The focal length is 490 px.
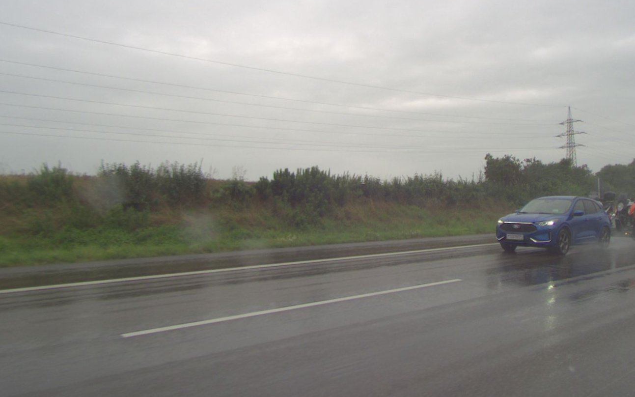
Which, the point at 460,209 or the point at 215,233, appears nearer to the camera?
the point at 215,233

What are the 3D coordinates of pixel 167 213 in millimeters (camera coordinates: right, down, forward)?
(-5303, 505, 17727)

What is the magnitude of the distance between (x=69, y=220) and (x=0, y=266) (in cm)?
409

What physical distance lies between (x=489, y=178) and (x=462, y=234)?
40.8 ft

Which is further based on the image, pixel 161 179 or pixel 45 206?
pixel 161 179

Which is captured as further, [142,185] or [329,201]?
[329,201]

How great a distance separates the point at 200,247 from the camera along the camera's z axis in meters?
14.5

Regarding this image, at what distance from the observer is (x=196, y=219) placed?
18.1m

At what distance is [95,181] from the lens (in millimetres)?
18211

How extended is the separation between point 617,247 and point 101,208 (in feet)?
55.4

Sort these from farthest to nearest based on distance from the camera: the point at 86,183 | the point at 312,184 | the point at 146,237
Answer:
1. the point at 312,184
2. the point at 86,183
3. the point at 146,237

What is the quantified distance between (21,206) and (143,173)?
3838mm

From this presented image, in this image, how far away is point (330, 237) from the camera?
1760 centimetres

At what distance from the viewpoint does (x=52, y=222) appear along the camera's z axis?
50.2 ft

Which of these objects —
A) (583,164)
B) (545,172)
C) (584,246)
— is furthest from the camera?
(583,164)

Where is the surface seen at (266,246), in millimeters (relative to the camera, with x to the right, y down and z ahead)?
(-1569, 1455, 15431)

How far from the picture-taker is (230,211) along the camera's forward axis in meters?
19.5

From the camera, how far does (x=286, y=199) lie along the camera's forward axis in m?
21.8

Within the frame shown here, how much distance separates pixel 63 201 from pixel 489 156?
2719 cm

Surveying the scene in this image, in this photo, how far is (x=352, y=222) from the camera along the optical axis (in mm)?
21902

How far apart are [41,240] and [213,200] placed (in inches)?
280

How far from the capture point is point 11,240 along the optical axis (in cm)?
1391

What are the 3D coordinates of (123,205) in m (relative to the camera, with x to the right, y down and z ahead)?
(-6.74, 0.22, 17.45)
